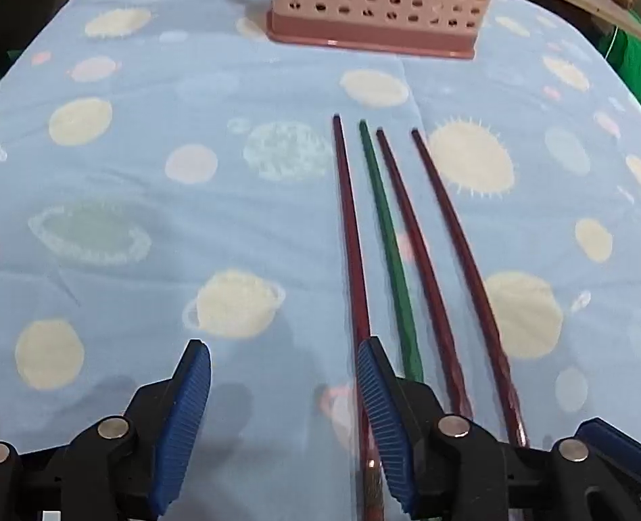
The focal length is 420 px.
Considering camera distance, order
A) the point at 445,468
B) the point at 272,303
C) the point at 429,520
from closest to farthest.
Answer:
the point at 445,468, the point at 429,520, the point at 272,303

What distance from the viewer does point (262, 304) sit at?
7.28 inches

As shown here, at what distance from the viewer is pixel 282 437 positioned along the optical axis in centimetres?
15.7

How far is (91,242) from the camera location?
0.185 metres

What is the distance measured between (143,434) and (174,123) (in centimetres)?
20.6

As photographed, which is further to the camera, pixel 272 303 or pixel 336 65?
pixel 336 65

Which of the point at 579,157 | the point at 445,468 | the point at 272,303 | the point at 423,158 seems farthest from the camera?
the point at 579,157

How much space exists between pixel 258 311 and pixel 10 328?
0.398ft

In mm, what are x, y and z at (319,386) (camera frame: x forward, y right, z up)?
(170, 0, -53)

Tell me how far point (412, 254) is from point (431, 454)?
0.469 feet

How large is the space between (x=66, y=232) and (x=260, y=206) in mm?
104

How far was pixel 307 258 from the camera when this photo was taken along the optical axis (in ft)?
0.657

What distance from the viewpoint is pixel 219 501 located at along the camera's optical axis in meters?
0.139

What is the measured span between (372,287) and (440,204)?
70 mm

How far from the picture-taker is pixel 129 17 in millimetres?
301

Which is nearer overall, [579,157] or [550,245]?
[550,245]

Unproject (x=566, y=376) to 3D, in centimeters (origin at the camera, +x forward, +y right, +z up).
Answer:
(18.7, 13.1, -6.2)

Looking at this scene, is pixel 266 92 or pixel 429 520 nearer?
pixel 429 520

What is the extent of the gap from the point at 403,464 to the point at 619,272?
238 millimetres

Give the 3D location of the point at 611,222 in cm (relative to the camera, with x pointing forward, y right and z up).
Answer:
(24.9, 21.4, 2.4)

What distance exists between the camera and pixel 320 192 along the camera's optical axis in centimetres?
22.2

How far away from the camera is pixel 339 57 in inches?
11.58

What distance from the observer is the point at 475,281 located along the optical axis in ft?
0.672
